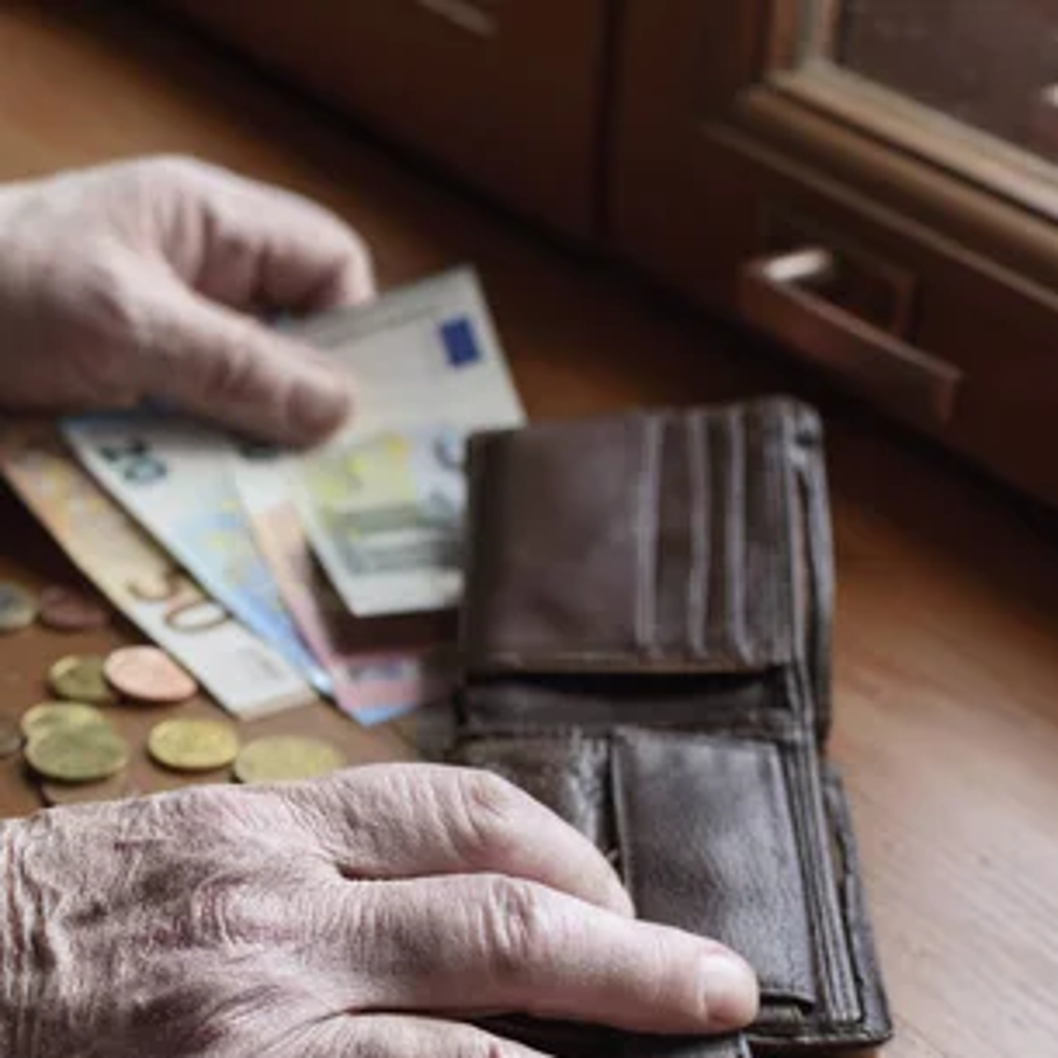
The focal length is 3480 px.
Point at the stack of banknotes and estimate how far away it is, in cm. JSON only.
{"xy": [293, 515], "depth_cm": 84.2}
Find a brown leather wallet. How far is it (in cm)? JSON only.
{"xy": [678, 698], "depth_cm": 74.6}
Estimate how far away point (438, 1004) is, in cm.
66.8
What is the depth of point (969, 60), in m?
0.832
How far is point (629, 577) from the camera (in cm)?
76.2
